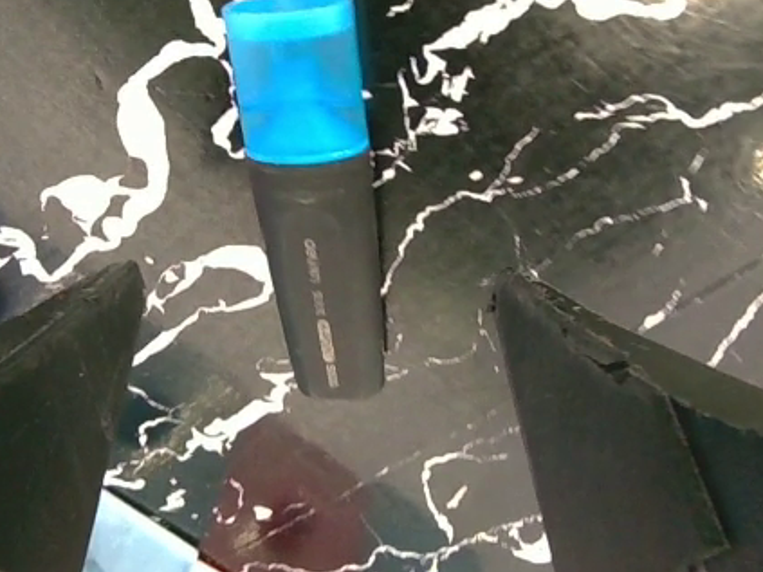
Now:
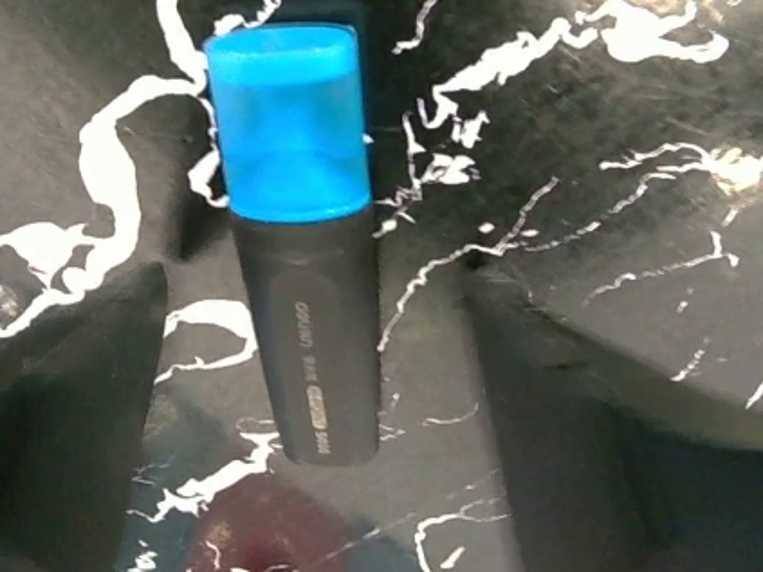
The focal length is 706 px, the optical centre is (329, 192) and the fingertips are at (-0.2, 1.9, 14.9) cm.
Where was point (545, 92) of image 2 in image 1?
[523, 50]
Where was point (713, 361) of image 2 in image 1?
[690, 303]
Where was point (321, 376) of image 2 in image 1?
[329, 310]
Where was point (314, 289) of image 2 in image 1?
[320, 227]
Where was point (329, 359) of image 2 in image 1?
[336, 296]
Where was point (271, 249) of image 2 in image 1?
[281, 189]
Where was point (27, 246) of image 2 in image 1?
[71, 197]
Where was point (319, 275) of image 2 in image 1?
[324, 213]
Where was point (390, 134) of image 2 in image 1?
[387, 89]
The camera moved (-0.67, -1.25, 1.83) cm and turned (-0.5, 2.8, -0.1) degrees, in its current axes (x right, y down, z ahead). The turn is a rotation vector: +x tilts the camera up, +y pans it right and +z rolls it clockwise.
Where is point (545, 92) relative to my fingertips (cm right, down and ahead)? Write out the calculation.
In image 1: (523, 50)
Lens distortion: small
Without the rotation = (523, 50) rotated by (0.5, -2.8, 0.1) degrees = (487, 46)
Parallax in x = 487 - 545 = -58 px
Pixels from centre = 487 - 329 = 158 px
Depth = (focal length · move right - pixels from centre · move ahead) / parallax = (706 · (-0.67) - 158 · 1.83) / (-58) = (-473.02 - 289.14) / (-58) = -762.16 / (-58) = 13.1 cm
Right of the camera = (x - centre x) · depth / focal length = (545 - 329) · 13.1 / 706 = 4.0 cm
Down from the camera = (y - centre y) · depth / focal length = (92 - 192) · 13.1 / 706 = -1.9 cm
From the fingertips = (right, down, depth) - fingertips = (4.0, -1.9, 13.1) - (-0.2, 1.9, 14.9) = (4.2, -3.8, -1.8) cm
Would the fingertips close on that exact spot? no
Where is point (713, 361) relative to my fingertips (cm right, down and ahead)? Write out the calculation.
In image 1: (690, 303)
Lens distortion: small
Without the rotation = (690, 303) rotated by (0.5, -2.8, 0.1) degrees = (647, 295)
Parallax in x = 647 - 713 = -66 px
Pixels from centre = 647 - 329 = 318 px
Depth = (focal length · move right - pixels from centre · move ahead) / parallax = (706 · (-0.67) - 318 · 1.83) / (-66) = (-473.02 - 581.94) / (-66) = -1054.96 / (-66) = 16.0 cm
Right of the camera = (x - centre x) · depth / focal length = (713 - 329) · 16.0 / 706 = 8.7 cm
Down from the camera = (y - centre y) · depth / focal length = (361 - 192) · 16.0 / 706 = 3.8 cm
From the fingertips = (right, down, depth) - fingertips = (8.7, 3.8, 16.0) - (-0.2, 1.9, 14.9) = (8.9, 1.9, 1.1) cm
Would the fingertips close on that exact spot? no
